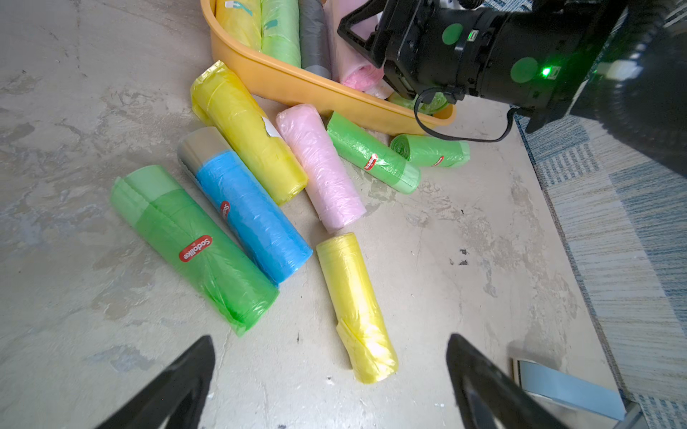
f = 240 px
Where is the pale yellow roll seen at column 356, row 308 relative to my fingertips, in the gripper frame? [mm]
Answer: 24 mm right / 97 mm down / 103 mm forward
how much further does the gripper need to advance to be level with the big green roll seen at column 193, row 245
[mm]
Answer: 91 mm
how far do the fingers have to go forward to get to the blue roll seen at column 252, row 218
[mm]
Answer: 122 mm
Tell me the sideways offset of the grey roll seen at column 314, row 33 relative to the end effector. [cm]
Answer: 2.1 cm left
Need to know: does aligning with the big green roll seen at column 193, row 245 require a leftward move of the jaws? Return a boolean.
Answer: true
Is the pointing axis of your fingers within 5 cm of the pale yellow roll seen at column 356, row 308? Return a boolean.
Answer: false
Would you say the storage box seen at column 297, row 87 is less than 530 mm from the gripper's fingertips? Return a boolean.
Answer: true
